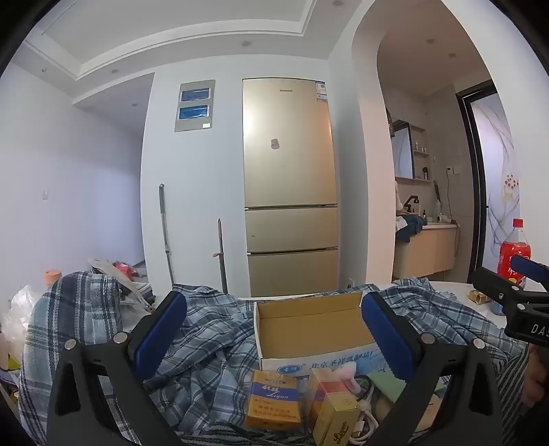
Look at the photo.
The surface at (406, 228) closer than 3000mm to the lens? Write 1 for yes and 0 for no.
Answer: 1
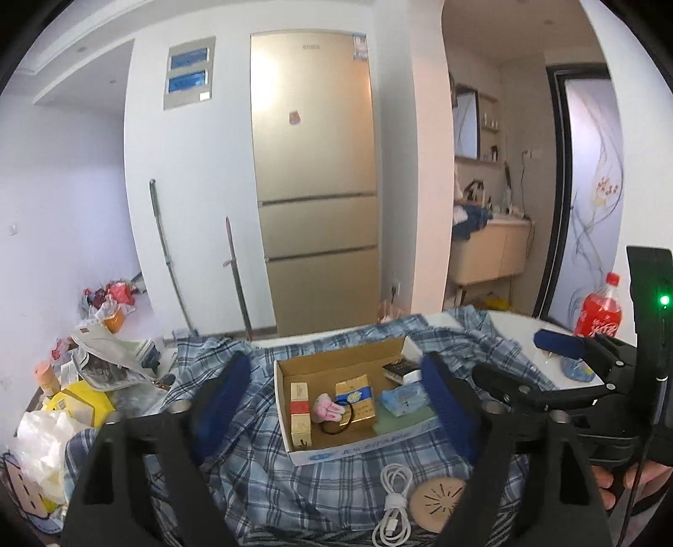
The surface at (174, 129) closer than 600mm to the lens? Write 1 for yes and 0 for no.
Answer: 0
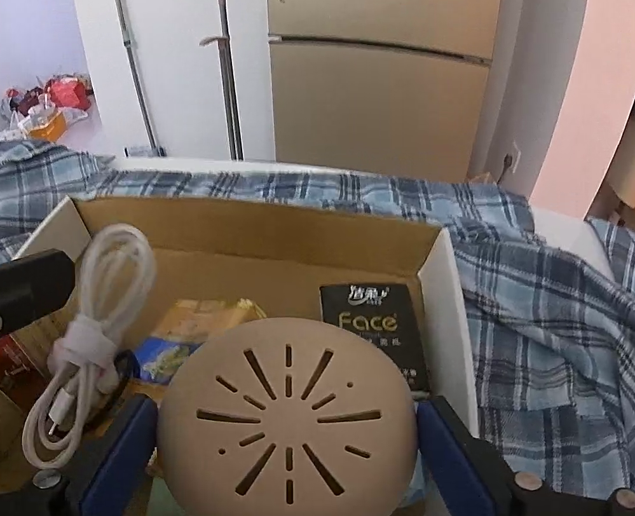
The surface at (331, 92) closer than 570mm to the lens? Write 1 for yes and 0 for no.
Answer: 0
